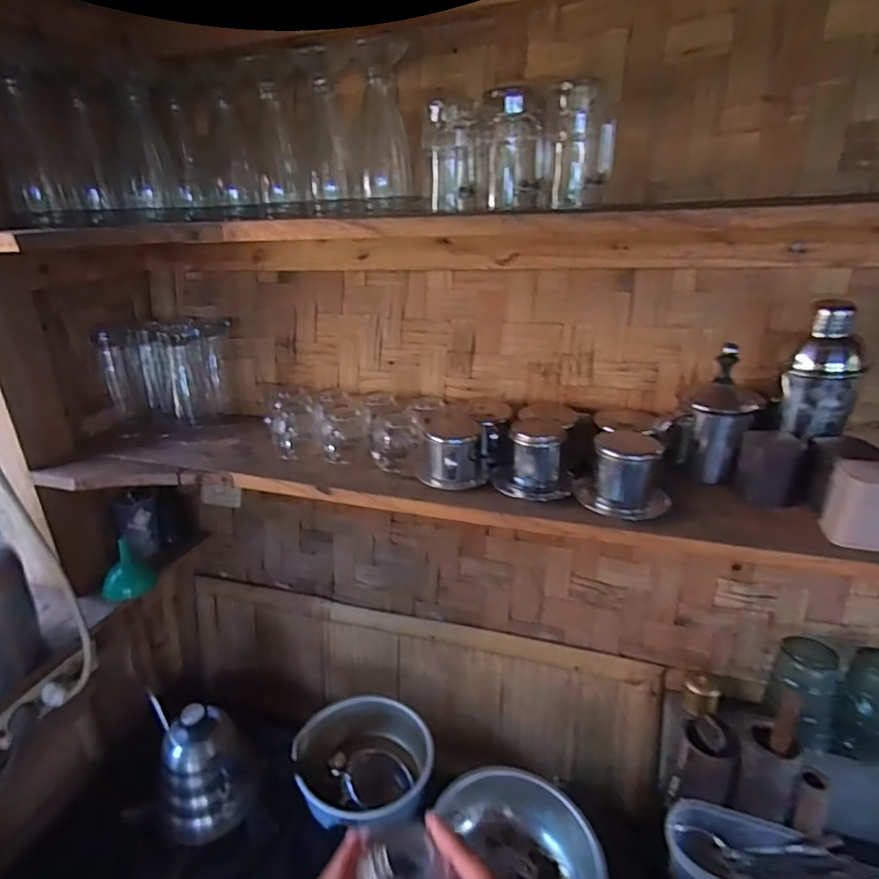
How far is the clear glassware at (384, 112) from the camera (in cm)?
71.3
